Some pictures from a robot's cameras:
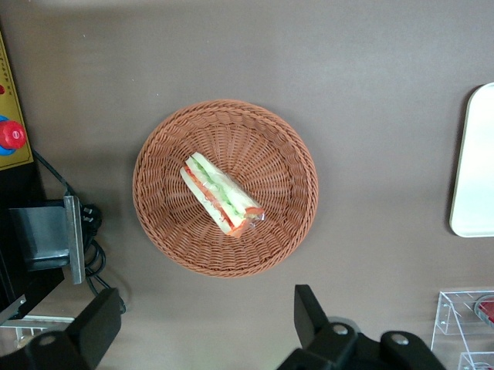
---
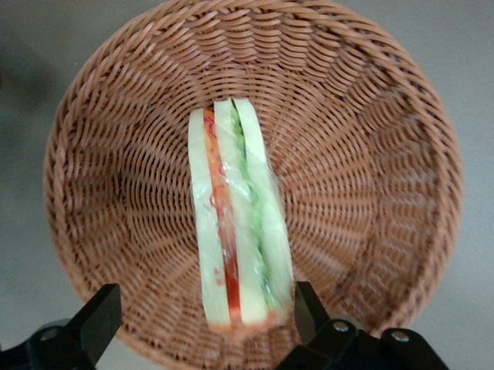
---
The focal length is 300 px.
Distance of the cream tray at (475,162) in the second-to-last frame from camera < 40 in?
yes
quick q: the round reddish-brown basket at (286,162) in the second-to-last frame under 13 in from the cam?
no
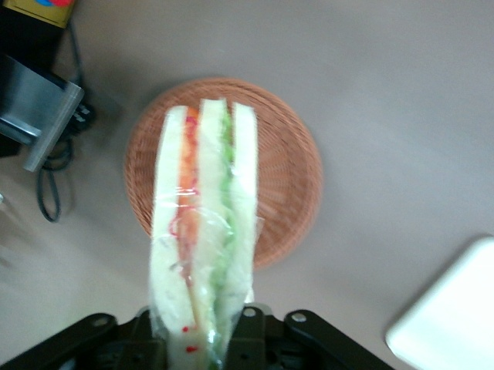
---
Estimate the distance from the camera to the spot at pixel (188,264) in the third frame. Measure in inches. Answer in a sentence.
Measured from the camera, the spot at pixel (188,264) in the third frame is 4.3 in away.
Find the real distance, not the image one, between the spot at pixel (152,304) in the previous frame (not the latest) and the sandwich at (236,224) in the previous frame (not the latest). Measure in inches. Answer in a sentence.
A straight line from the spot at pixel (152,304) in the previous frame (not the latest) to the sandwich at (236,224) in the previous frame (not the latest) would be 5.9 in long.
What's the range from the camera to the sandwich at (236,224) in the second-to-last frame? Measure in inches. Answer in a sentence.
Relative to the camera, the sandwich at (236,224) in the second-to-last frame sits at a depth of 6.5 in.
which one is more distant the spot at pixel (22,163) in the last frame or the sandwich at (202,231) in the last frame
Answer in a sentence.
In terms of distance to the camera, between the spot at pixel (22,163) in the last frame and the sandwich at (202,231) in the last frame the larger belongs to the spot at pixel (22,163) in the last frame.
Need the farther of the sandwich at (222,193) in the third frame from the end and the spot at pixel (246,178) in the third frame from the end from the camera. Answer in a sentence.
Seen from the camera, of the sandwich at (222,193) in the third frame from the end and the spot at pixel (246,178) in the third frame from the end the further one is the spot at pixel (246,178) in the third frame from the end.
